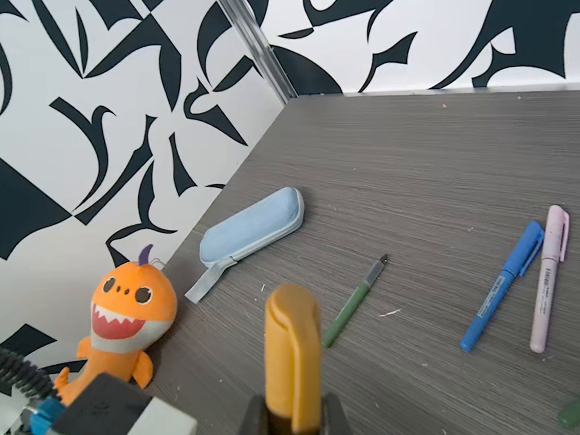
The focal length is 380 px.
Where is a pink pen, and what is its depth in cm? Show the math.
Location: (550, 277)
Edges: (539, 354), (561, 206)
Size in the image = √((561 - 539)² + (354 - 206)²) = 150 px
Physical size ≈ 13.6 cm
Depth = focal length × physical size / size in the image = 380 × 13.6 / 150 = 34.5 cm
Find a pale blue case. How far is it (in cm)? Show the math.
Location: (254, 230)
Edges: (225, 219), (250, 254)
Size in the image = √((250 - 225)² + (254 - 219)²) = 43 px
Physical size ≈ 6.8 cm
Depth = focal length × physical size / size in the image = 380 × 6.8 / 43 = 60.1 cm
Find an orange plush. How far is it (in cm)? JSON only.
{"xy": [128, 312], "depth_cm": 51.4}
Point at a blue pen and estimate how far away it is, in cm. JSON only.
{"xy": [504, 286], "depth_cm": 35.3}
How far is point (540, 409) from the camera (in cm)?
29.1
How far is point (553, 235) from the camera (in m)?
0.354
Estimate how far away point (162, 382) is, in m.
0.518
